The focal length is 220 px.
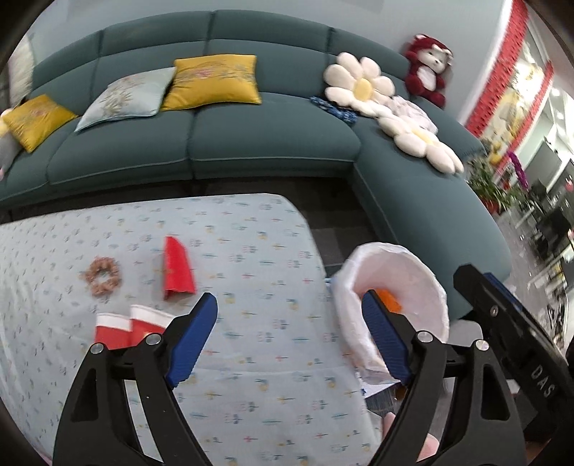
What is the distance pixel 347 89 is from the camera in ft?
3.574

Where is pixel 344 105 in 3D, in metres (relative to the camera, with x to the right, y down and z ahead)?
(0.322, -0.719, 1.075)

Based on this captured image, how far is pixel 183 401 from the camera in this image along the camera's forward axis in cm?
20.6

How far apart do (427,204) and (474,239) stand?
251mm

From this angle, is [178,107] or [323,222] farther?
[323,222]

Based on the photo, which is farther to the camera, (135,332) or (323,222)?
(323,222)

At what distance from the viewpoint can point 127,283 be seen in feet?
0.942

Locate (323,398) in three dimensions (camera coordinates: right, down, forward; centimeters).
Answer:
(5.1, 23.6, 24.7)

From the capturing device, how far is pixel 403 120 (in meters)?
0.949

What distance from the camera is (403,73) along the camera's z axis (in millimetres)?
1171

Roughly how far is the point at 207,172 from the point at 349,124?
70.3cm

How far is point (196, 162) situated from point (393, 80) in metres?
1.444

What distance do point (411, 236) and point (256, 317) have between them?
556 millimetres

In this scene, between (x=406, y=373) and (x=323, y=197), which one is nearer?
(x=406, y=373)

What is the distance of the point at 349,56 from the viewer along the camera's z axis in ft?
3.278

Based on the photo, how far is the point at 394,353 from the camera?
74 mm

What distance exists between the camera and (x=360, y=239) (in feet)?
3.466
